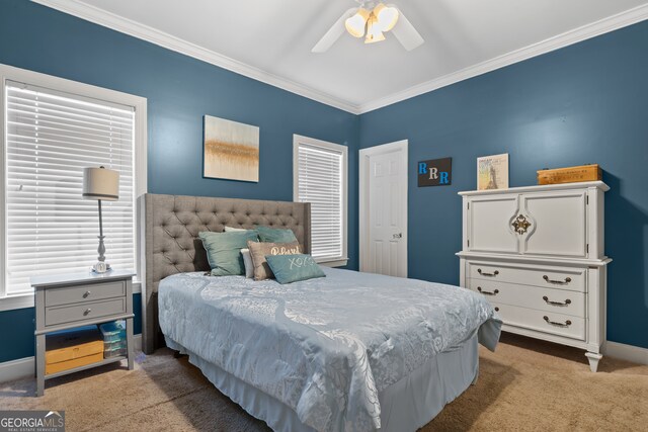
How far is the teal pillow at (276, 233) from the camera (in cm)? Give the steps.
Opposite edges: (257, 234), (295, 236)
Actual size ≈ 36.8 cm
Size in the image = sqrt((295 - 257)^2 + (236 - 234)^2) = 38 px
Focal length ≈ 320 px
Distance = focal length * actual size / size in the image = 320 * 36.8 / 38 = 309.9 cm
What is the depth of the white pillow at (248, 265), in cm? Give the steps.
Opposite edges: (245, 248), (250, 278)
Actual size ≈ 25.5 cm
Size in the image = sqrt((250 - 245)^2 + (278 - 248)^2) = 30 px
Distance = focal length * actual size / size in the image = 320 * 25.5 / 30 = 272.0 cm
